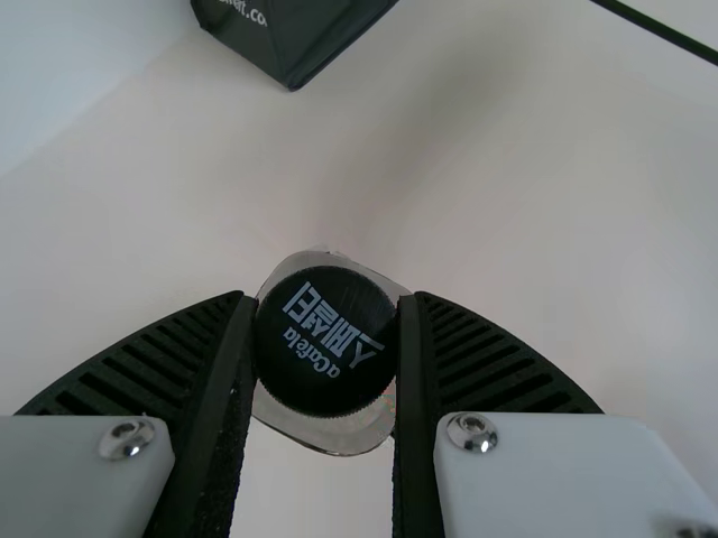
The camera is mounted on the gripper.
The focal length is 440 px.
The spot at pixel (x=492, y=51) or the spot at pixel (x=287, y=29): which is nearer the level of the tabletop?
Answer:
The spot at pixel (x=492, y=51).
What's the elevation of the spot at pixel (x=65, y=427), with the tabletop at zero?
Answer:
10.4 in.
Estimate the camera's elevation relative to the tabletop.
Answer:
13.2 in.
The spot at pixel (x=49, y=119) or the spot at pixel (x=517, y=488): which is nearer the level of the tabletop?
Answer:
The spot at pixel (x=49, y=119).
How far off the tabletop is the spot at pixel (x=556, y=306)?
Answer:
0.0 in.
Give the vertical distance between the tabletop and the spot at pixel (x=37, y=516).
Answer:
10.7 in.
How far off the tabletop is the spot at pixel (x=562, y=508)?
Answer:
10.6 in.
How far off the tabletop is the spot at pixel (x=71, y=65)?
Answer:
1.7 in.
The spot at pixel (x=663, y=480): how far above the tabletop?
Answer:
10.5 in.
